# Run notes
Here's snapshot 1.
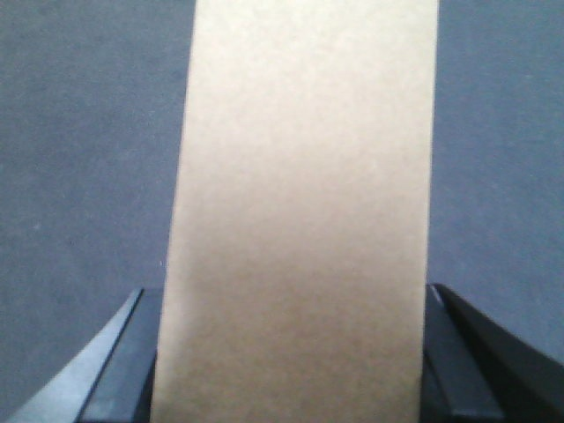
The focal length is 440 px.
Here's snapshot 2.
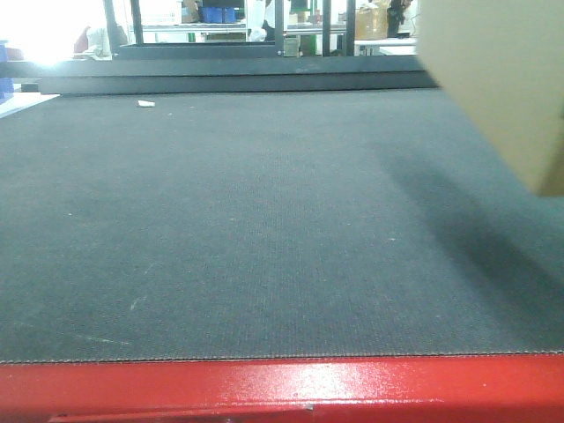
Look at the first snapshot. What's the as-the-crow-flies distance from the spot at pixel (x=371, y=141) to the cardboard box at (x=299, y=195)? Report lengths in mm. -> Approximately 16 millimetres.
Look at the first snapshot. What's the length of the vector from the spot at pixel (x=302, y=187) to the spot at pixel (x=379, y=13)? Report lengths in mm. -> ~36 millimetres
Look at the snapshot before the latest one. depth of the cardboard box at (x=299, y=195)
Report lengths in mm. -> It's 78 millimetres away.
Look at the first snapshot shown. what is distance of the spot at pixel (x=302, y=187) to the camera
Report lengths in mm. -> Looks like 79 millimetres.
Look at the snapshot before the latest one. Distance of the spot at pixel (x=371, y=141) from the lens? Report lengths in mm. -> Looks like 80 millimetres.
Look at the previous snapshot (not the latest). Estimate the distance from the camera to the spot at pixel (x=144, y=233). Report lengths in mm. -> Close to 366 millimetres.
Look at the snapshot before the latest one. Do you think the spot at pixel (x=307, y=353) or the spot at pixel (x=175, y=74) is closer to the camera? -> The spot at pixel (x=307, y=353) is in front.
